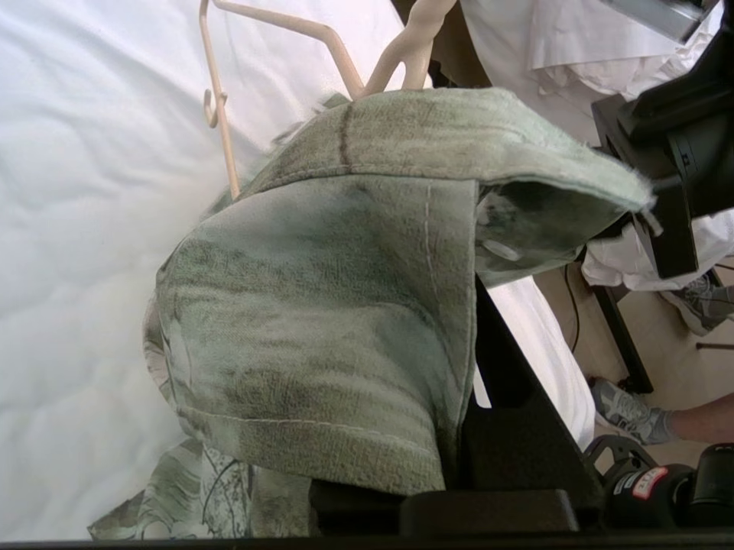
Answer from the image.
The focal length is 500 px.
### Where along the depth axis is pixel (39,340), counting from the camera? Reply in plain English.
Pixel (39,340) has a depth from the camera of 13.4in.

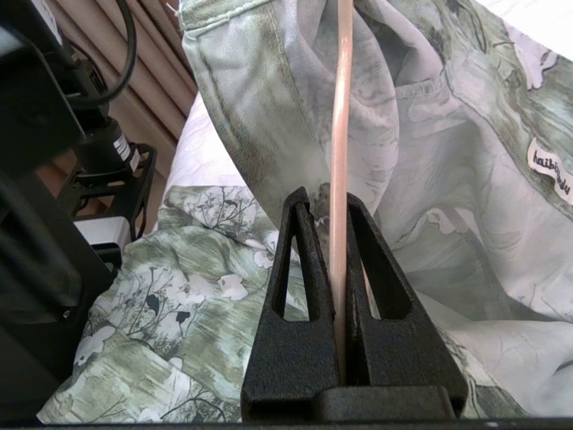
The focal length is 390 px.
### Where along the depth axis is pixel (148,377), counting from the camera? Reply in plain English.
Pixel (148,377) has a depth from the camera of 13.9in.

